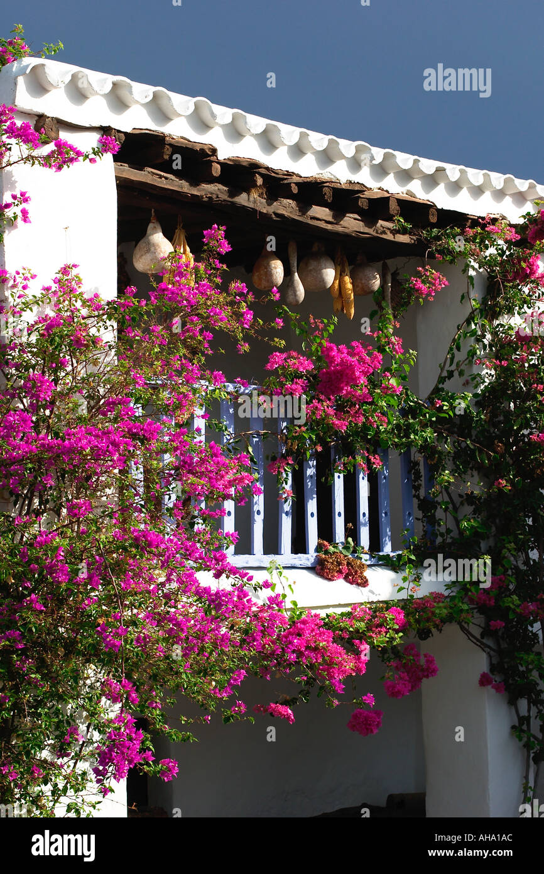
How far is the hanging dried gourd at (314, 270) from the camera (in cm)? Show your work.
Edges: (316, 243), (316, 292)
Real span ≈ 35.5 cm
Apparent span = 292 − 243 = 49 px
Focal length ≈ 890 px
Depth = focal length × real span ÷ apparent span = 890 × 35.5 ÷ 49 = 644.8 cm
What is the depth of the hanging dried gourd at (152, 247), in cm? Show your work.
Edges: (159, 222), (136, 270)
Real span ≈ 32.6 cm
Apparent span = √((159 − 136)² + (270 − 222)²) = 53 px
Depth = focal length × real span ÷ apparent span = 890 × 32.6 ÷ 53 = 547.4 cm
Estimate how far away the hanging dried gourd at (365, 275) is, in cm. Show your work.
Edges: (362, 254), (362, 296)
Real span ≈ 31.4 cm
Apparent span = 296 − 254 = 42 px
Depth = focal length × real span ÷ apparent span = 890 × 31.4 ÷ 42 = 665.4 cm
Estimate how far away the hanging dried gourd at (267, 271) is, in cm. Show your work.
Edges: (264, 246), (264, 291)
Real span ≈ 31.1 cm
Apparent span = 291 − 246 = 45 px
Depth = focal length × real span ÷ apparent span = 890 × 31.1 ÷ 45 = 615.1 cm
